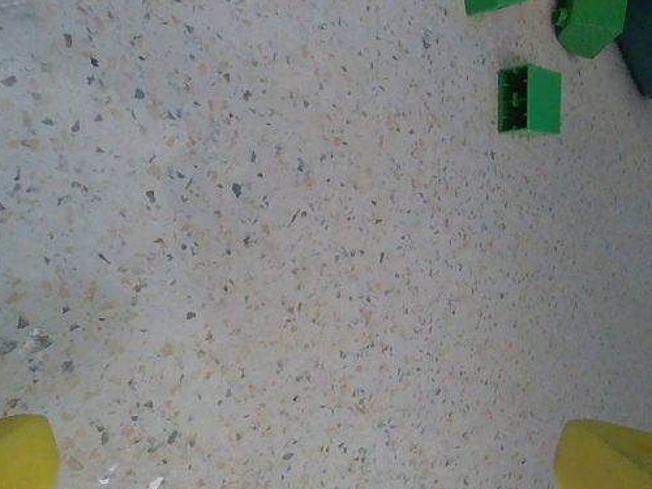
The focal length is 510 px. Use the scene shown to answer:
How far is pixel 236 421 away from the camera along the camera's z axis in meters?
0.157

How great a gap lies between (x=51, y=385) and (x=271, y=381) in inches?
2.74

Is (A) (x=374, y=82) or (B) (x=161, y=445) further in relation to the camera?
(A) (x=374, y=82)

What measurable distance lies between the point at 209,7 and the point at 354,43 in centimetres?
6.1

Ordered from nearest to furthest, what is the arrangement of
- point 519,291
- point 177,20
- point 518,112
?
point 177,20
point 518,112
point 519,291

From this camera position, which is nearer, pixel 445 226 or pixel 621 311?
pixel 445 226

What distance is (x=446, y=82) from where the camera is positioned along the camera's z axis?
228 millimetres

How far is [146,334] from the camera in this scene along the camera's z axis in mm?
134

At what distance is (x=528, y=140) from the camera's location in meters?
0.287

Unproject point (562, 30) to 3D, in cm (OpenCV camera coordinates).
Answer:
(13.4, -12.1, 29.7)

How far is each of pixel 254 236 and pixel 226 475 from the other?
0.247ft

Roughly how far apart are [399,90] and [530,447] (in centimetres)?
23.4

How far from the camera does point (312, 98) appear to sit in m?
0.173

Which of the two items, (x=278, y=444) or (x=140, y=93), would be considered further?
(x=278, y=444)

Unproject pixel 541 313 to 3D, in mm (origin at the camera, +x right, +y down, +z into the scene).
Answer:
(130, 42, 313)

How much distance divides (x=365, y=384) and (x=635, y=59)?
33.3cm

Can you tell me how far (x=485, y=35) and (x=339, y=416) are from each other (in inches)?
7.47

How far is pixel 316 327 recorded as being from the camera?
17.9 centimetres

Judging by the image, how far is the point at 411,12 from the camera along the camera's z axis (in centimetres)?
20.9

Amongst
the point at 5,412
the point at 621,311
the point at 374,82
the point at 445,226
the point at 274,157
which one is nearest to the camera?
the point at 5,412

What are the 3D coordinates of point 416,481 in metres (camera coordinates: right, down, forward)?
(0.041, 0.107, 0.228)

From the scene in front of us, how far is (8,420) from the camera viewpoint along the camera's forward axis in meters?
0.082

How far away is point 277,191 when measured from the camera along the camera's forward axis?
164 mm
